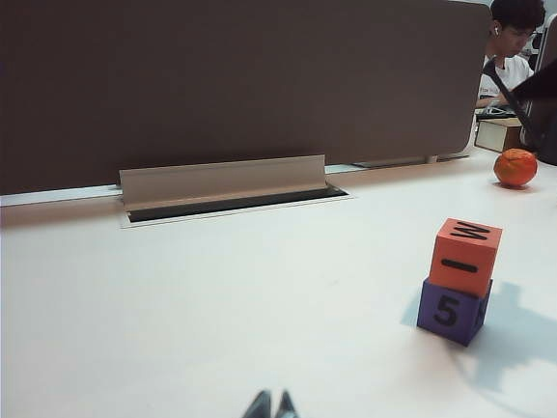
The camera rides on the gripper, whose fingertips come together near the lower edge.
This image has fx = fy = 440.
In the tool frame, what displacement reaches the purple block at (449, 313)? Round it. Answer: The fingertips will meet the purple block at (449, 313) after a gripper-frame move of 13 cm right, 18 cm down and 26 cm forward.
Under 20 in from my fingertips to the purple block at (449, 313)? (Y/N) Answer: Y
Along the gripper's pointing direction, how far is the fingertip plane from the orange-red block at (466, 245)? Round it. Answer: Approximately 26 cm.
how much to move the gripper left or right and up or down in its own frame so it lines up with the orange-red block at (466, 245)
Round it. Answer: The gripper should go 14 cm right and 11 cm down.
